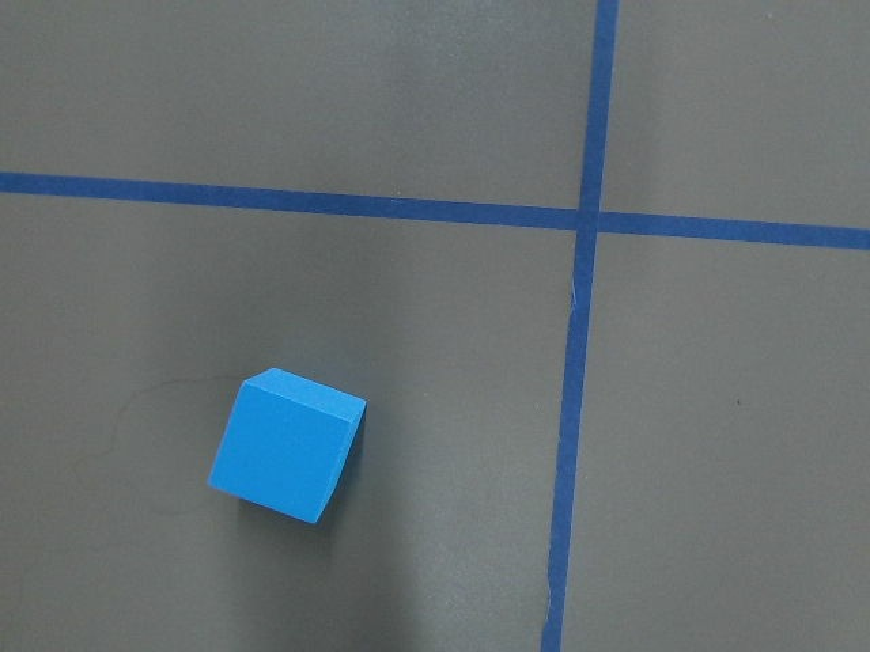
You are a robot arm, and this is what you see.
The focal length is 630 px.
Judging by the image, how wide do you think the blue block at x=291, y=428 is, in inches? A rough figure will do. 2 inches
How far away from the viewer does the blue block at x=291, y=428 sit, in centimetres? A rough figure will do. 27 centimetres
